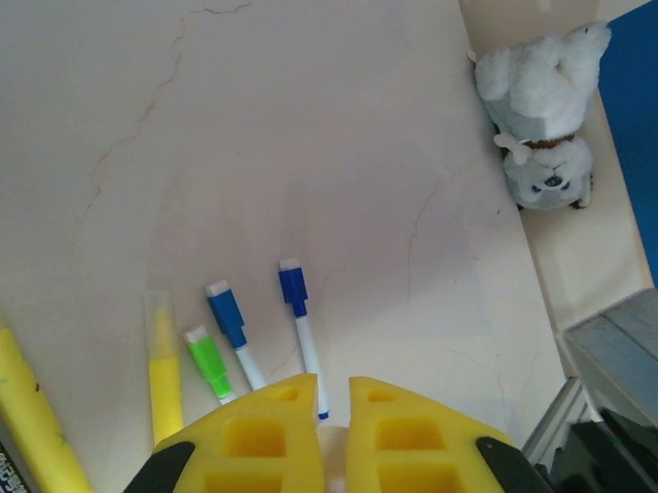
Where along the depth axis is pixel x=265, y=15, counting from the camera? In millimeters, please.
321 mm
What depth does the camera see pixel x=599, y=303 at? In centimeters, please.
59.0 cm
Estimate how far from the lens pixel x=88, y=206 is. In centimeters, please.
20.8 cm
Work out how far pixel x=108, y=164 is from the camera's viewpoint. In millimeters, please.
219 mm
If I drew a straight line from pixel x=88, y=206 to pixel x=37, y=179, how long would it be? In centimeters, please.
2.5 cm
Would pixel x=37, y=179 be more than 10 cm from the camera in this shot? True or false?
True
